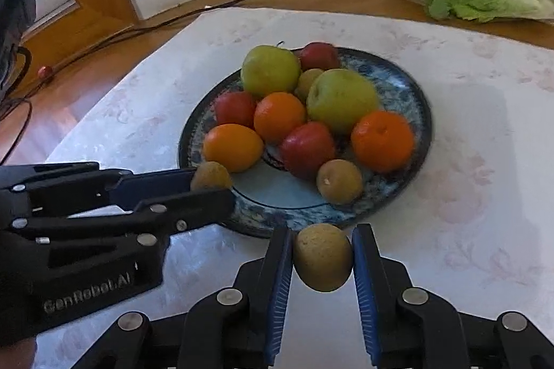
(1) Should a rope on the orange at [381, 139] be pulled leftwards to centre it in the frame?
Solution: yes
(2) Suppose the robot wants the orange at [381, 139] dead centre in its view. Should it rotate the camera right or left?
Solution: right
